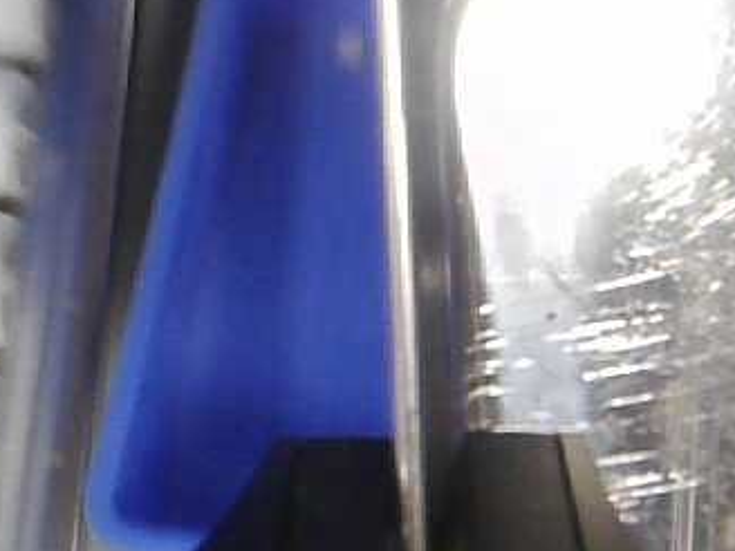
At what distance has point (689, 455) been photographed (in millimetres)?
157

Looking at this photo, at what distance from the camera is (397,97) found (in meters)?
0.142

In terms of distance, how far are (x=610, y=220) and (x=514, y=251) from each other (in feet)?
0.050

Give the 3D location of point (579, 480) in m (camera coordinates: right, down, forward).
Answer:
(0.020, 0.019, 0.105)

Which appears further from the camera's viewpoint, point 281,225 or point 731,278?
point 281,225

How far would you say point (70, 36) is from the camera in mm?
327

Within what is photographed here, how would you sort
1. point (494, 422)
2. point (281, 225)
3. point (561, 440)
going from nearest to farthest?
point (561, 440) → point (494, 422) → point (281, 225)

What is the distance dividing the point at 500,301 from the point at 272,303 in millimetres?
418

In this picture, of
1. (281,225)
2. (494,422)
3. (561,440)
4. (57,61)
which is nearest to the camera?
(561,440)

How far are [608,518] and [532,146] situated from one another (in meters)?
0.072

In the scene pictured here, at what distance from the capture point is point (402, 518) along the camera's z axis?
99 mm

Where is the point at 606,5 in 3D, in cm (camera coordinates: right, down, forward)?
(3.6, -4.0, 16.3)

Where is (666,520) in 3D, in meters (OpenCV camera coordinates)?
(0.041, 0.034, 0.156)

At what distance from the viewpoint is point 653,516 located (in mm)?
156

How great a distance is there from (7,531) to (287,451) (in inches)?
6.76

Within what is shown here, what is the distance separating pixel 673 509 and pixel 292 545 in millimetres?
79

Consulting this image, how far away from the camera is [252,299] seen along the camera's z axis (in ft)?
1.809

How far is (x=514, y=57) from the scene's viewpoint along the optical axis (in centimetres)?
16.0

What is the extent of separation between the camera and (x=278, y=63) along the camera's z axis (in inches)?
23.09

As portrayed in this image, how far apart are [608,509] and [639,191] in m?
0.071

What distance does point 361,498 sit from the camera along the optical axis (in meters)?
0.102

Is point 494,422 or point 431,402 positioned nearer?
point 431,402
